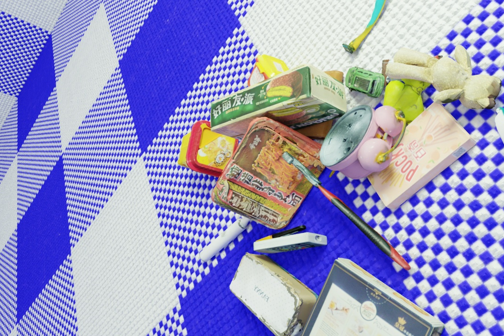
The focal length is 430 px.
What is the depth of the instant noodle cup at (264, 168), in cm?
79.1
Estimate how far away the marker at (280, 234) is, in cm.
81.2
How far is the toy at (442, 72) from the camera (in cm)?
60.7
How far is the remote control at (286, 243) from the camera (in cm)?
76.8
